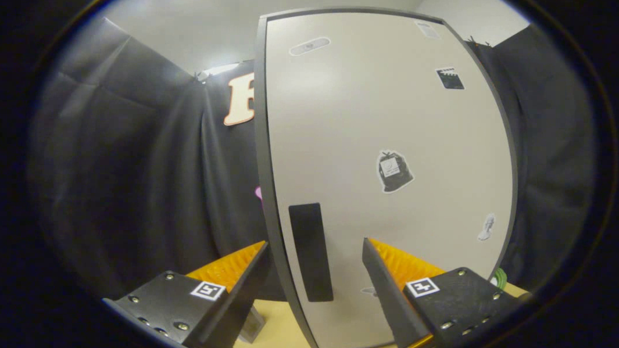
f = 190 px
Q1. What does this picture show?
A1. It shows a pale panel with a dark grey edge and several stickers on it, seen between your two gripper fingers with black curtains behind.

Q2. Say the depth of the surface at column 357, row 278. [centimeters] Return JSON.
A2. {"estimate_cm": 18.6}

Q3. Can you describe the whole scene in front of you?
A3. A large off-white panel, which looks like a door, fills much of the view and has a dark upright strip and a few stickers on its face. Your two gripper fingers, with orange pads and square black-and-white markers, reach in from the bottom. Black curtains hang around the sides, and a light yellowish surface shows below.

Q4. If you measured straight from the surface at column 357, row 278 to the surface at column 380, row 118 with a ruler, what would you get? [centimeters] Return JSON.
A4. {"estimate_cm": 21.0}

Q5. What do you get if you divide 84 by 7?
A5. Dividing 84 by 7 gives 12.

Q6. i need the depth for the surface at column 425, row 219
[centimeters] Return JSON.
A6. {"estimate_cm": 17.7}

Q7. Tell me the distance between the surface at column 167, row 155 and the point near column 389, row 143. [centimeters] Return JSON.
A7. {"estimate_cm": 77.3}

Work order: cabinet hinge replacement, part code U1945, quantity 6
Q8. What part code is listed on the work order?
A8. U1945

